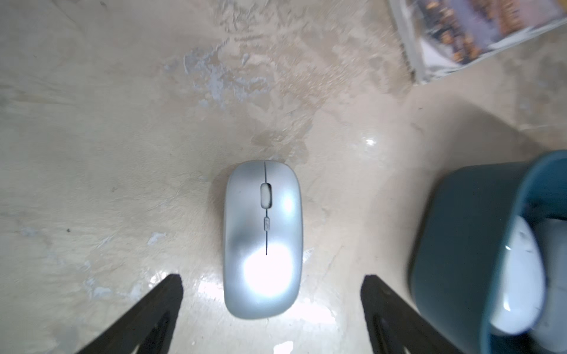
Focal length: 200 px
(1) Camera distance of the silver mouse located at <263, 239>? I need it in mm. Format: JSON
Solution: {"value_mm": 130}
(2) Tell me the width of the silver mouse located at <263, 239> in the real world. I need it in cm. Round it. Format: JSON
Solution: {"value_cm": 5}
